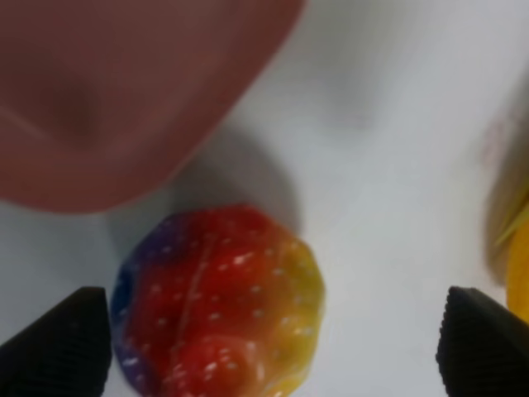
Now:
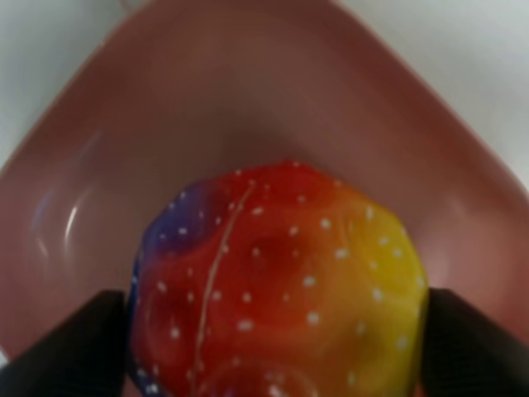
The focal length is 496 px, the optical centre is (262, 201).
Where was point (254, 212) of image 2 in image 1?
moved
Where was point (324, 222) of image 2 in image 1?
moved
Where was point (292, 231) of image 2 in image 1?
moved
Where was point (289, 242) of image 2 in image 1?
moved
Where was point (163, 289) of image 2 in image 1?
moved
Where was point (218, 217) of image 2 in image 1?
moved
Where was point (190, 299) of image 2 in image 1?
moved
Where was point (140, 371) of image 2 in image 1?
moved
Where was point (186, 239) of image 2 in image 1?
moved
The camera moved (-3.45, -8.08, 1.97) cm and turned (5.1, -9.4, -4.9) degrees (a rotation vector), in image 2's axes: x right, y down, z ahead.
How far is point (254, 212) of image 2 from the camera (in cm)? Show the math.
Same point in image 1: it moved, so can't triangulate
Depth by eye: about 9.2 cm
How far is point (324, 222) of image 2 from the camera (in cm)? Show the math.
Same point in image 1: it moved, so can't triangulate
Depth by eye: about 9.1 cm
